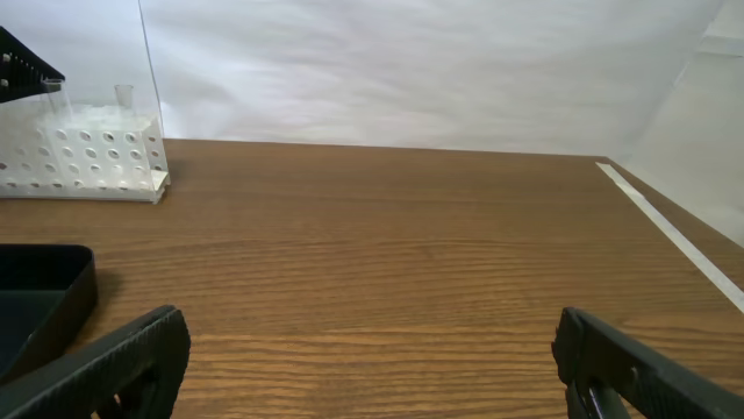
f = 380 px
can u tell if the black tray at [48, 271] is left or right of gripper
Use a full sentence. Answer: In the photo, the black tray at [48, 271] is found to the left of the gripper.
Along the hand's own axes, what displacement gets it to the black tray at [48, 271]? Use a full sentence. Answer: It's 10.2 inches left, 4.3 inches down and 6.5 inches forward in the gripper's frame.
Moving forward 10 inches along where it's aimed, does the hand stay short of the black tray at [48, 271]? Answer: No.
